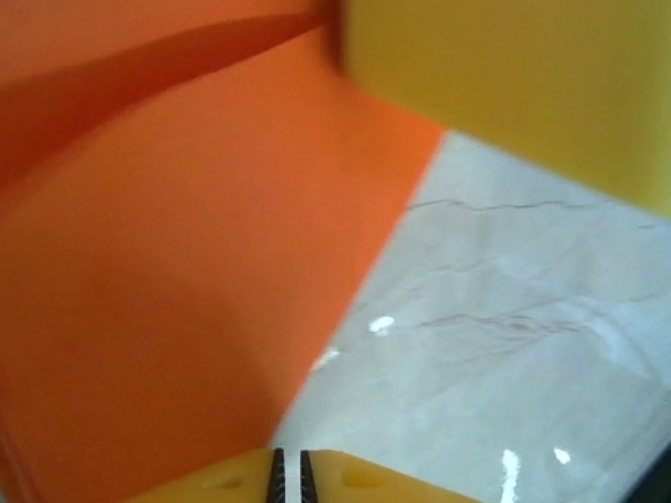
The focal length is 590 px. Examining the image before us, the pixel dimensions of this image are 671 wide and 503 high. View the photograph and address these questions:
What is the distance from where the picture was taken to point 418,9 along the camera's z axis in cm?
6.3

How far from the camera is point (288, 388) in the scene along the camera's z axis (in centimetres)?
9.2

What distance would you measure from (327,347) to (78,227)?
1.86 inches

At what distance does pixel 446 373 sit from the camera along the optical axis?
126 mm

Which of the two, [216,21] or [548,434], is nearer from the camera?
[216,21]

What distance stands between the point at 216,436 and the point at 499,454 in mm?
101

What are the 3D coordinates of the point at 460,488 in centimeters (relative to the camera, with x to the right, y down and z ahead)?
(3.1, 6.0, 15.1)

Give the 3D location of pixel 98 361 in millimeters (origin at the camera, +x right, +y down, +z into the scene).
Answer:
(-28, 13, 67)

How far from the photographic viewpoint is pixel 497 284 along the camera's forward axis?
5.03 inches

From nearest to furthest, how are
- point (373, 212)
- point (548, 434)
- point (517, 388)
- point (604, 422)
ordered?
point (373, 212) < point (517, 388) < point (548, 434) < point (604, 422)

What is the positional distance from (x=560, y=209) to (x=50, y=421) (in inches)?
4.44

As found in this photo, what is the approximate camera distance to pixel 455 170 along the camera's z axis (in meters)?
0.10

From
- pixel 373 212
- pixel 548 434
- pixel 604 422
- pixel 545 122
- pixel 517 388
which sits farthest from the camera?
pixel 604 422

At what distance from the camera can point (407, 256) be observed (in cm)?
10.2

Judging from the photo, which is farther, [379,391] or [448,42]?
[379,391]

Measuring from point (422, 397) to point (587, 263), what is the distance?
6.5 cm

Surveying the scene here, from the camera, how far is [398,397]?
0.12 meters

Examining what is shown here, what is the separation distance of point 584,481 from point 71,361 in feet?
0.72

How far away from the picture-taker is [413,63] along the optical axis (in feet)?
0.21

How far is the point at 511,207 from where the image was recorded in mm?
121

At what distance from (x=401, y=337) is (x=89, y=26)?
75mm

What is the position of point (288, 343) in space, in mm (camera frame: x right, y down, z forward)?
(-7, 14, 89)

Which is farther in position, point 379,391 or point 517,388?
point 517,388
